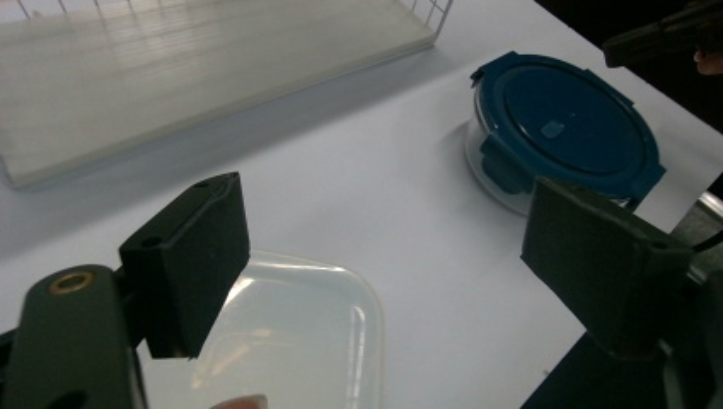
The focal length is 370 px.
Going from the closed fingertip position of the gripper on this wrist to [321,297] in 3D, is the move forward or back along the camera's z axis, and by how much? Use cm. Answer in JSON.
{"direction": "forward", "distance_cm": 13.4}

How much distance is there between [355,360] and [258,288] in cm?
7.6

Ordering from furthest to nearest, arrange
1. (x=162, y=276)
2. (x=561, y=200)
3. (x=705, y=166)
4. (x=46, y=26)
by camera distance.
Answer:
1. (x=705, y=166)
2. (x=46, y=26)
3. (x=561, y=200)
4. (x=162, y=276)

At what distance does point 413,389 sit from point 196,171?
8.31 inches

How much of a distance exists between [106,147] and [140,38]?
118 mm

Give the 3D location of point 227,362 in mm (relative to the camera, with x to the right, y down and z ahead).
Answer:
(-77, 90, 210)

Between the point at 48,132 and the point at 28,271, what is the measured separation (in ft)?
0.321

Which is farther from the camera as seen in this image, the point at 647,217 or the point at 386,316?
the point at 647,217

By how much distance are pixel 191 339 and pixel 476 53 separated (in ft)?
1.456

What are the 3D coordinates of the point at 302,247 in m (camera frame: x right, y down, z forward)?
(-0.041, 0.030, 0.258)

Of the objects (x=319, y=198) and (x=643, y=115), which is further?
(x=643, y=115)

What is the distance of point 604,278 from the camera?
77 millimetres

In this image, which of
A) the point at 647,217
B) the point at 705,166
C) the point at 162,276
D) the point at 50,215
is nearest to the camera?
the point at 162,276

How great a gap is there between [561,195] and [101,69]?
1.106 ft

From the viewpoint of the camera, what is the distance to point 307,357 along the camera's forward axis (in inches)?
8.69

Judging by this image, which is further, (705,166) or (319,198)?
(705,166)

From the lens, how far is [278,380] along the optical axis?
211 mm

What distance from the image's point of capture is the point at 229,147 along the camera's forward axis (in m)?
0.289

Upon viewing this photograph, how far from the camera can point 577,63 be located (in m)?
0.468

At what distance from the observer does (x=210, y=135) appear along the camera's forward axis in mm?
291

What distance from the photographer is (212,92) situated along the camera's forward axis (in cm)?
29.8

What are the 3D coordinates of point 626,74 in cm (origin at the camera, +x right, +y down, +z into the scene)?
(34.6, -17.1, 47.9)

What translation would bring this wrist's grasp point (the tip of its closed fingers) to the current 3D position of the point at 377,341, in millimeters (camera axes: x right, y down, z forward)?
(5, 91, 126)

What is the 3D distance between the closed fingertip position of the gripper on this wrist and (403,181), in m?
0.202

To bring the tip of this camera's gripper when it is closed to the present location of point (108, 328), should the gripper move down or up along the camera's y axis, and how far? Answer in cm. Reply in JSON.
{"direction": "down", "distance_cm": 2.4}

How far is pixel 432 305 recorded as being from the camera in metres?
0.255

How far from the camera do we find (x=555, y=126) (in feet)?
0.890
